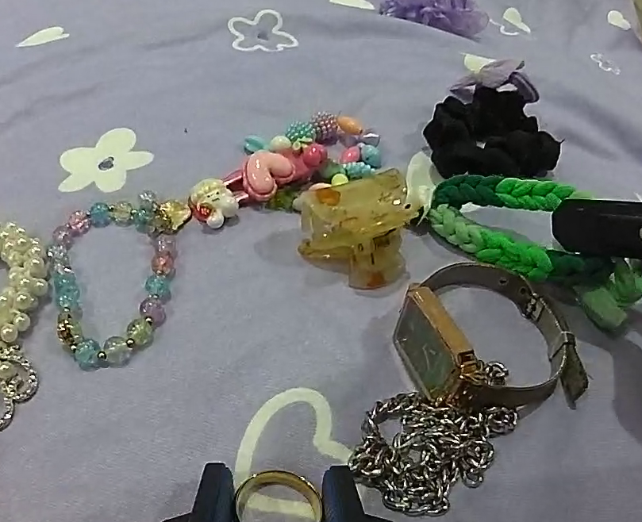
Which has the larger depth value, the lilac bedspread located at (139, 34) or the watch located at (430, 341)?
The lilac bedspread.
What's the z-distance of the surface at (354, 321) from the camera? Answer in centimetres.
~15.8 centimetres.
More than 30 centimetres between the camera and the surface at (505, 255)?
No.
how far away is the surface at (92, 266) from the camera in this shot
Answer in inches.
~6.3 inches.
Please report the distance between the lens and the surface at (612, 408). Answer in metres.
~0.139 metres.
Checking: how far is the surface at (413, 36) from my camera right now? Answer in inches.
~12.3 inches.
